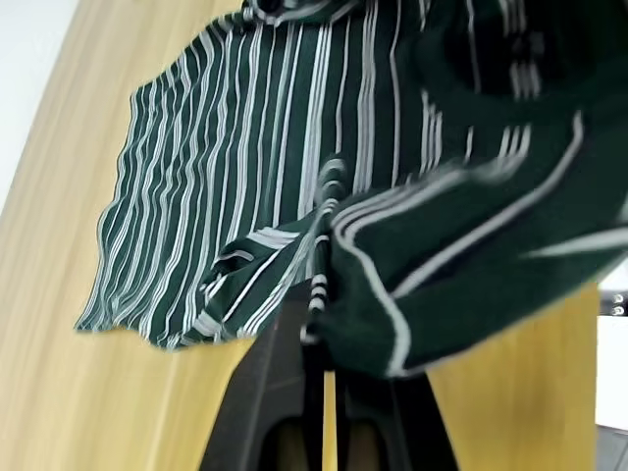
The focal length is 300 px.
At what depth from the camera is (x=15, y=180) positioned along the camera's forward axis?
0.58 m

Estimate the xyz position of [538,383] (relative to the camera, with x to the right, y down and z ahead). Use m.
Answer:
(0.082, 0.048, 0.111)

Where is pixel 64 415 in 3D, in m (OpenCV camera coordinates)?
(-0.251, 0.159, 0.290)

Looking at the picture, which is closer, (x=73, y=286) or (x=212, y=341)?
(x=212, y=341)

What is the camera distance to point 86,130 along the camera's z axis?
0.44 metres

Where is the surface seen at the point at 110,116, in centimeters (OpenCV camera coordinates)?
(-28.5, -19.0, 40.7)

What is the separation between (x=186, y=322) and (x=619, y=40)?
9.96 inches

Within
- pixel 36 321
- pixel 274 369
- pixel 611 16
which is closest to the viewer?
pixel 274 369

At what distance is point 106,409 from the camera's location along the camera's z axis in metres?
0.25

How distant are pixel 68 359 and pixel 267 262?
0.29 metres

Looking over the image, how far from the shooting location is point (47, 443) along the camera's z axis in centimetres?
29.8

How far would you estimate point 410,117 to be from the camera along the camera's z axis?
0.15 meters

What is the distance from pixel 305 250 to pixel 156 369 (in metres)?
0.17

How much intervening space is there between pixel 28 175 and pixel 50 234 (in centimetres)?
22.9

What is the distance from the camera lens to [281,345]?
66mm

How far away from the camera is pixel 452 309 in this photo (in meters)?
0.07

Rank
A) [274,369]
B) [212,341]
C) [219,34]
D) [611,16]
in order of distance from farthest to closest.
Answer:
[219,34] → [212,341] → [611,16] → [274,369]

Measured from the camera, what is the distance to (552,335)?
4.41 inches

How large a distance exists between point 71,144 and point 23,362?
321 mm

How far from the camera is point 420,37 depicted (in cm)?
15.2

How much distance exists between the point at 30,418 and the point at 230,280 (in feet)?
1.15

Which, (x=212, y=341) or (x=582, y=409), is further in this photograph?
(x=212, y=341)

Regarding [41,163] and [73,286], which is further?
[41,163]
